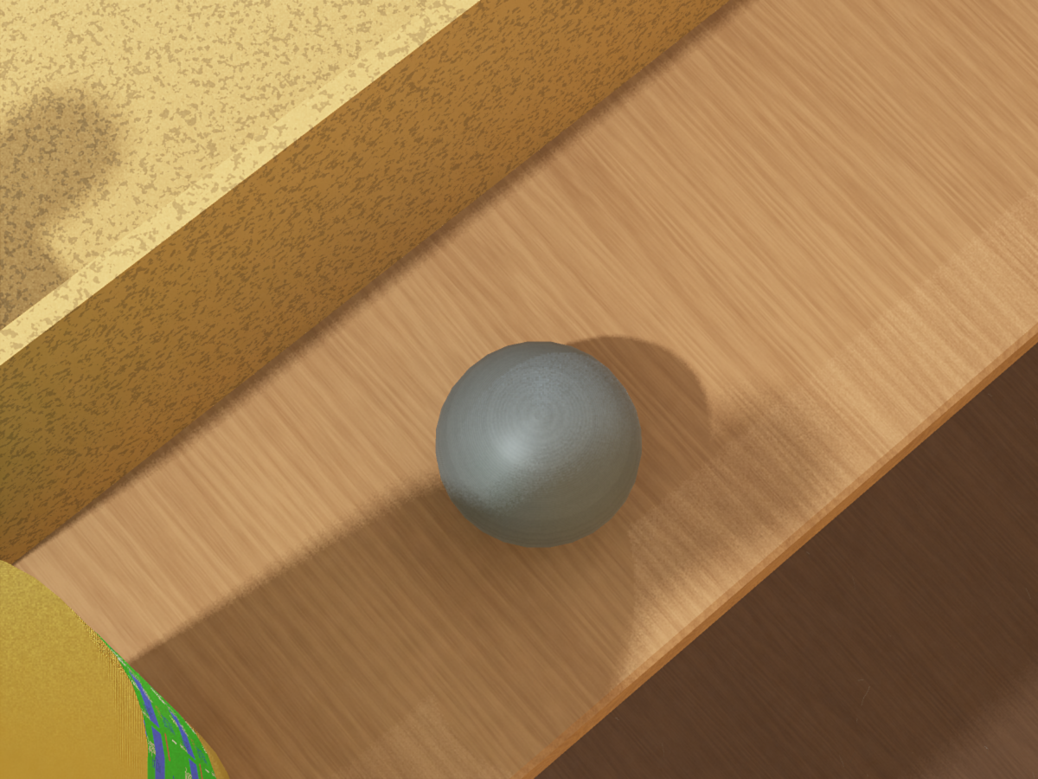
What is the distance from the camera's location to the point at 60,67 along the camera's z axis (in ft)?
2.074

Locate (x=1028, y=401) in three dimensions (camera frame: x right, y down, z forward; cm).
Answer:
(31.2, 0.7, 127.1)

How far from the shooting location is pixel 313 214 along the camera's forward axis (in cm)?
54.2

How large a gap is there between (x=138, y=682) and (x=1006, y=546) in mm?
881

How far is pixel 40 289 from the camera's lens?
610 mm

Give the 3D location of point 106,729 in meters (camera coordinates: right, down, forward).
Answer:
(-0.077, 0.063, 0.387)

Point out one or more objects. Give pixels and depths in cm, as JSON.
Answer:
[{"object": "ball", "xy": [538, 444], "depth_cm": 54.2}]

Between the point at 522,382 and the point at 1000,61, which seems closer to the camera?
the point at 522,382

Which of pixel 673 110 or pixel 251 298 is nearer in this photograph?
pixel 251 298

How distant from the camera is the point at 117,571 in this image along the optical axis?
588 millimetres

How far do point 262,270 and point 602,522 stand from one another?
0.114 meters

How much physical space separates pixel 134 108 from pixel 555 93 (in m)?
0.130

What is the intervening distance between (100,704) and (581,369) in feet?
0.665

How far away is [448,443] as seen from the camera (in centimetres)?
55.6

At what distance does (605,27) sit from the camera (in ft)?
1.918

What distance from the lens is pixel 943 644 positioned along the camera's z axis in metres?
1.226

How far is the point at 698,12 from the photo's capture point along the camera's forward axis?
0.631m

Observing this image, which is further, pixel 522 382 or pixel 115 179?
pixel 115 179
